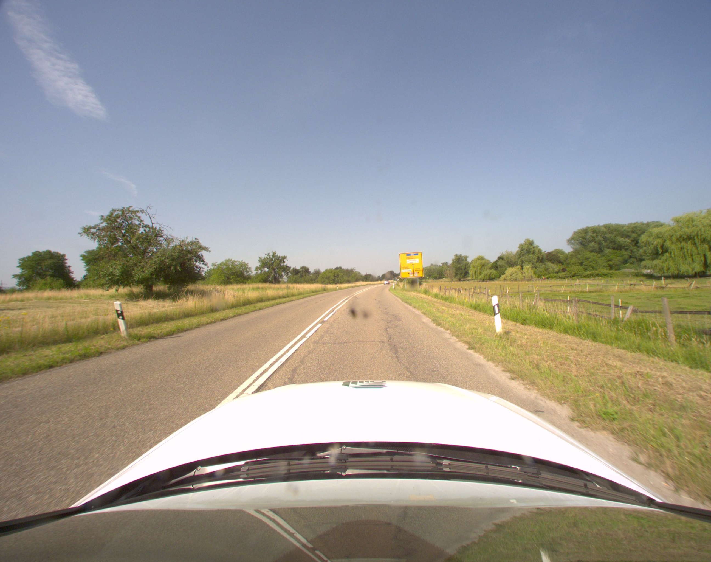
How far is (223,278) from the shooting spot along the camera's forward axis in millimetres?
65520

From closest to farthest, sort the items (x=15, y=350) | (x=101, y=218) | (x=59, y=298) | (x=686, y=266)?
1. (x=15, y=350)
2. (x=101, y=218)
3. (x=59, y=298)
4. (x=686, y=266)

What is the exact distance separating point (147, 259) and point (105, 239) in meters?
4.59

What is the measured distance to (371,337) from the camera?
693cm

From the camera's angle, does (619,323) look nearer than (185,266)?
Yes

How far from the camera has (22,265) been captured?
75.7 metres

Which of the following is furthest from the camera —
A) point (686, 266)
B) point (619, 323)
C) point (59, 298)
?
point (686, 266)

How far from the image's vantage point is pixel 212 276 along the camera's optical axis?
68686mm

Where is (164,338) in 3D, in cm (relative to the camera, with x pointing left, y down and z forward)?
(558, 165, 758)

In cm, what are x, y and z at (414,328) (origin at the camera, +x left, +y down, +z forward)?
(-162, 147, 805)

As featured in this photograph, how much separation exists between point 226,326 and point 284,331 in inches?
105

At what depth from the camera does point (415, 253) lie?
3645 cm

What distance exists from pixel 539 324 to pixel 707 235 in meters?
69.8

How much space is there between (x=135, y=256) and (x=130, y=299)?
3847 mm

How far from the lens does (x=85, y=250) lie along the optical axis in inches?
3006

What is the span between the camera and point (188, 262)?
19.9 m

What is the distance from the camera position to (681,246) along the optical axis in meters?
52.5

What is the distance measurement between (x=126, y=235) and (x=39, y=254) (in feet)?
318

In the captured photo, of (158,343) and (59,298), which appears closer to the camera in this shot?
(158,343)

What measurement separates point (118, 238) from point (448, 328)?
23627mm

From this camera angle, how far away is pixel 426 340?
6.50m

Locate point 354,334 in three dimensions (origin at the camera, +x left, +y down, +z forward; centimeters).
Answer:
(17, 153, 749)
